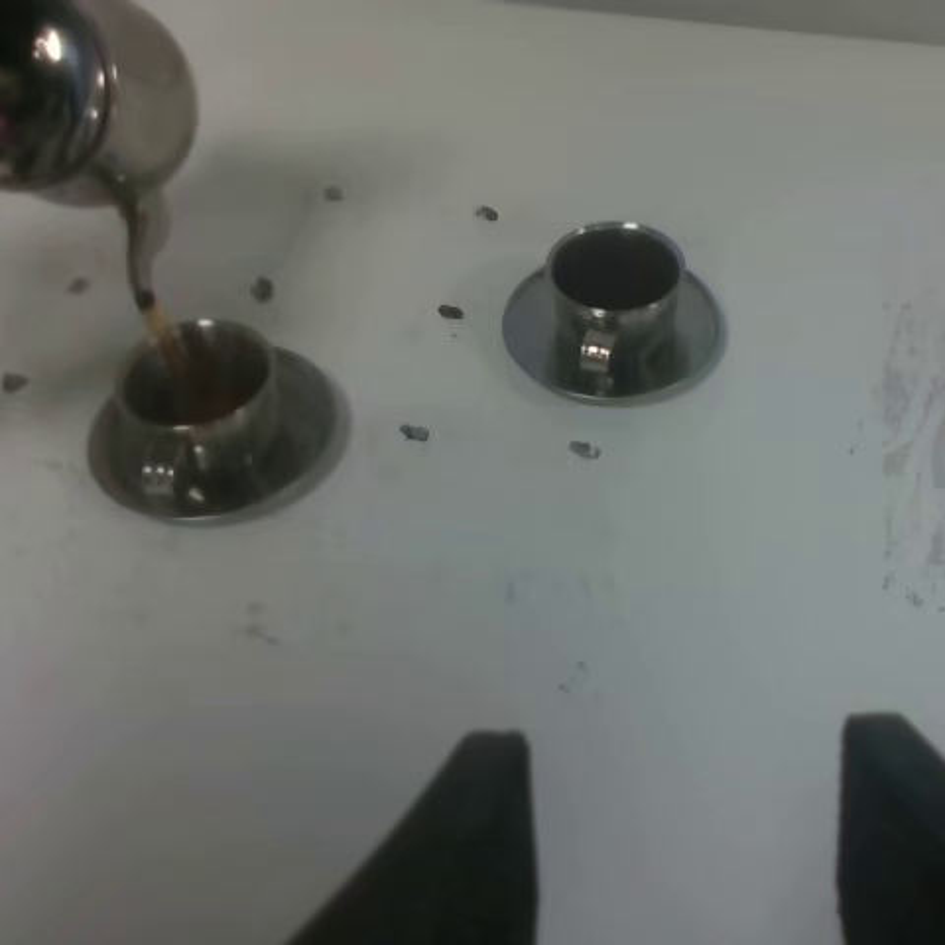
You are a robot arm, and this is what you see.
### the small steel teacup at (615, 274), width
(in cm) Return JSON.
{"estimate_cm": 5.9}

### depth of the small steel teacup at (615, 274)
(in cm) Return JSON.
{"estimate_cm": 49.9}

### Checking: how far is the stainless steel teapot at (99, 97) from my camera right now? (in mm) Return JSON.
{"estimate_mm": 381}

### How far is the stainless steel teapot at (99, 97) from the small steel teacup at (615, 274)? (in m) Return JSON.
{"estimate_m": 0.204}

